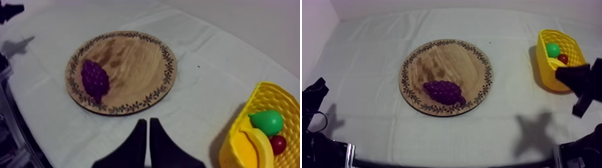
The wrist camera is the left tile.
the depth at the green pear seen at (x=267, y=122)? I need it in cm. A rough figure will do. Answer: About 32 centimeters.
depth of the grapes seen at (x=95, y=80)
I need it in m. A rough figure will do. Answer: 0.36 meters or so.
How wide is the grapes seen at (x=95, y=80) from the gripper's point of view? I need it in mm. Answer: Around 64 millimeters across.
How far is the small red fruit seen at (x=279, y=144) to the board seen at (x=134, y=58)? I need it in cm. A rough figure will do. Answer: Somewhere around 43 centimeters.
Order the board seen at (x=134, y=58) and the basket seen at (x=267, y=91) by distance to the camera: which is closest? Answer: I'd say the basket.
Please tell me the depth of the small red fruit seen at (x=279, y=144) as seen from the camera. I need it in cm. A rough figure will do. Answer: 30 centimeters, roughly.
